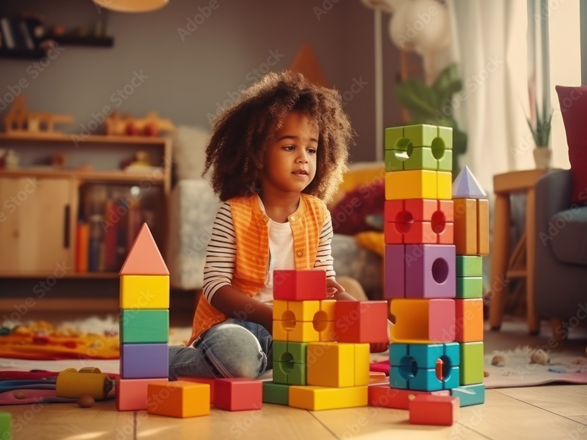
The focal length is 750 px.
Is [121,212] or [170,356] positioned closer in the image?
[170,356]

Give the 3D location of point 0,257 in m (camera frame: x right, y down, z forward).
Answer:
(-1.63, 0.21, 4.15)

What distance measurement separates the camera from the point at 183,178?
14.5 feet

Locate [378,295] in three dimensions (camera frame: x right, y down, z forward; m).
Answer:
(0.40, 0.36, 3.58)

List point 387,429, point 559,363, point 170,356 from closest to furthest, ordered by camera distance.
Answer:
point 387,429, point 170,356, point 559,363

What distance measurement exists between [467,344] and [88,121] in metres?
3.64

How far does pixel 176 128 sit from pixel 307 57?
38.7 inches

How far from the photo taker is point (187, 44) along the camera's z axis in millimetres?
4679

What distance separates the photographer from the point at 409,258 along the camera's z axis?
1.28m

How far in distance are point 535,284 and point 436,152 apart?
1.29 m

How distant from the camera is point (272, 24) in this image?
480cm

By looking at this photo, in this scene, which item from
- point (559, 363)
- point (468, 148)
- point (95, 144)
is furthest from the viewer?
point (95, 144)

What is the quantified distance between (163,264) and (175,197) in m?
2.42

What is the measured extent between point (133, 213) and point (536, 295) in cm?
251

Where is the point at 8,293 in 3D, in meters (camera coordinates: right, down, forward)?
(-1.69, 0.43, 4.41)

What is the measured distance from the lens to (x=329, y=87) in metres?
4.83

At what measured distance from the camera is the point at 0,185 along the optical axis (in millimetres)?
4158

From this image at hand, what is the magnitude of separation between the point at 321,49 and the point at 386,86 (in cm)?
56

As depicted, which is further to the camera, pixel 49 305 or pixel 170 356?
pixel 49 305

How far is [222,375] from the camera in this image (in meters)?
1.43

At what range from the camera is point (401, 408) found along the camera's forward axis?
130cm

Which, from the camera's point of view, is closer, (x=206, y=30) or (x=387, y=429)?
(x=387, y=429)

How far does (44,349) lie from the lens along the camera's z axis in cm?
212
